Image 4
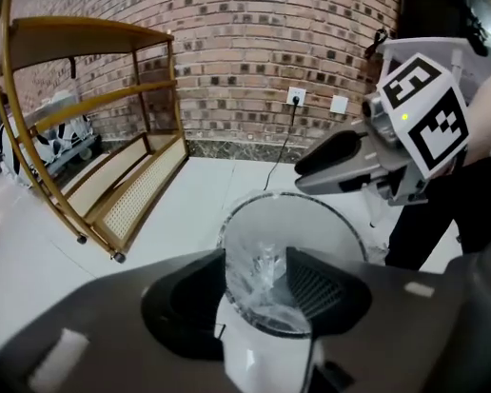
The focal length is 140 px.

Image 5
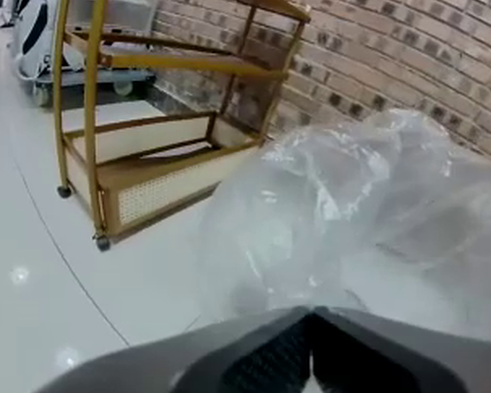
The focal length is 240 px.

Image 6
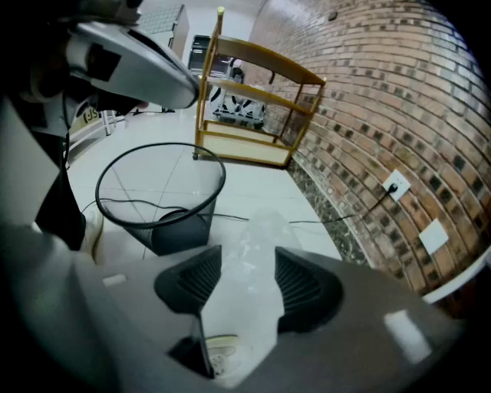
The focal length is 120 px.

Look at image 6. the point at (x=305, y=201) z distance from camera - 66.4 cm
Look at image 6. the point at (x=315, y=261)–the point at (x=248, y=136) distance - 98.6 cm
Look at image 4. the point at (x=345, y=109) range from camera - 58.7 cm
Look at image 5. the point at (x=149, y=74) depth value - 130.9 cm
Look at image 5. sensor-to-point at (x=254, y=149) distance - 94.3 cm
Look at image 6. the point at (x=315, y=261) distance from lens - 5.9 cm
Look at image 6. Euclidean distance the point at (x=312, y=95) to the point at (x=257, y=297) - 113.3 cm
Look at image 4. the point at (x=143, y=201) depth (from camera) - 48.8 cm
